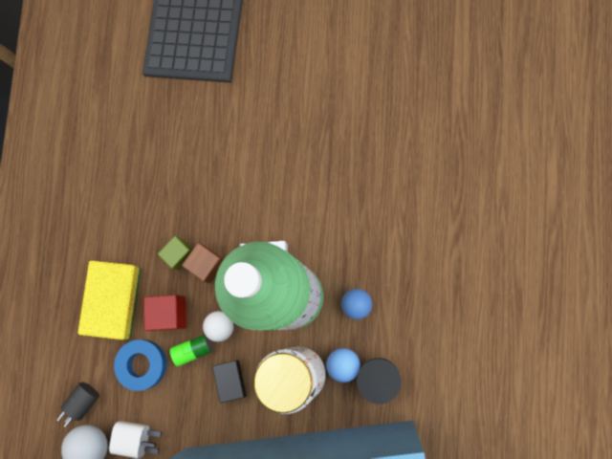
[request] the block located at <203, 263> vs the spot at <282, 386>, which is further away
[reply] the block located at <203, 263>
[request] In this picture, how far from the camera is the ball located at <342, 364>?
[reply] 81.2 cm
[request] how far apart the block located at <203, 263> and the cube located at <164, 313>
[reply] 8.1 cm
